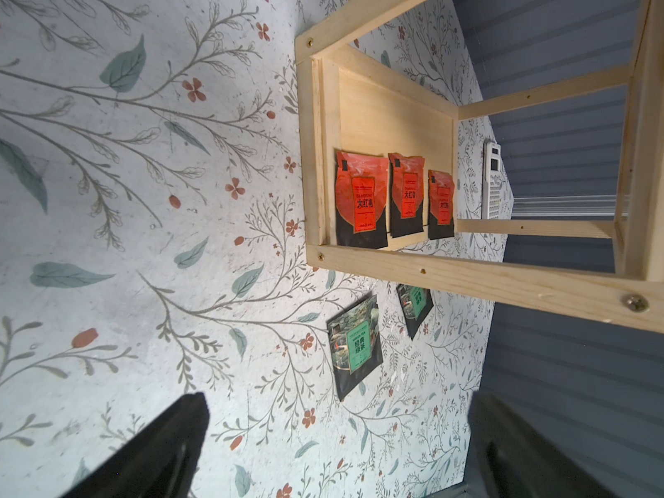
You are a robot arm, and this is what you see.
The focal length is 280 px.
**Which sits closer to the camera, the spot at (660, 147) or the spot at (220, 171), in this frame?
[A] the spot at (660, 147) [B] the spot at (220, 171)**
[A]

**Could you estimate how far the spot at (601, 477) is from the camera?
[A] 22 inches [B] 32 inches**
[A]

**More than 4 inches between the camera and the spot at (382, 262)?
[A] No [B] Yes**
[B]

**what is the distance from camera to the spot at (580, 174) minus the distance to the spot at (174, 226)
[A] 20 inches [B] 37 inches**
[A]

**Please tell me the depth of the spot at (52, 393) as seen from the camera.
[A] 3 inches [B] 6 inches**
[B]

